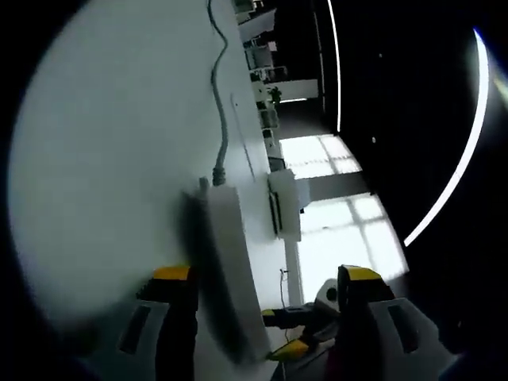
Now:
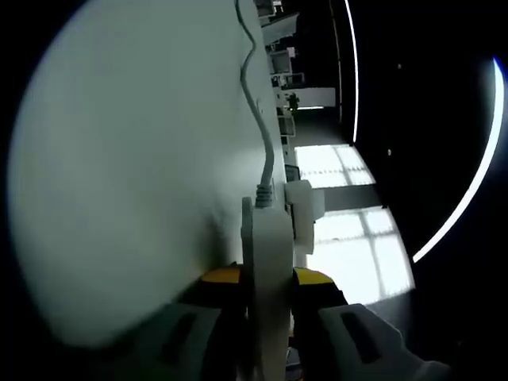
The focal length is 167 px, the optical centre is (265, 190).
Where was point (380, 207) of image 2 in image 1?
[368, 194]
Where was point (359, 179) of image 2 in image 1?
[345, 168]
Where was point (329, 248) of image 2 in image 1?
[320, 237]
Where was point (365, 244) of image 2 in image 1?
[355, 231]
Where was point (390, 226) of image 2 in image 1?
[379, 212]
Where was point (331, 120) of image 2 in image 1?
[315, 111]
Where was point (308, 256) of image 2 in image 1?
[298, 244]
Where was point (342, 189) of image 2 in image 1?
[329, 178]
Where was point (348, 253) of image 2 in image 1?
[338, 241]
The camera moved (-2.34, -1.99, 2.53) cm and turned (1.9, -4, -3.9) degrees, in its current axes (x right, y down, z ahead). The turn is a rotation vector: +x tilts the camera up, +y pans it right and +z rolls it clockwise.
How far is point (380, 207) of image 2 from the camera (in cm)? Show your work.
In image 1: (368, 194)
Lens distortion: too large to triangulate
Depth by eye ≈ 264.6 cm
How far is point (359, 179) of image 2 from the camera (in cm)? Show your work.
In image 1: (345, 168)
Lens distortion: too large to triangulate
Depth by eye ≈ 328.6 cm
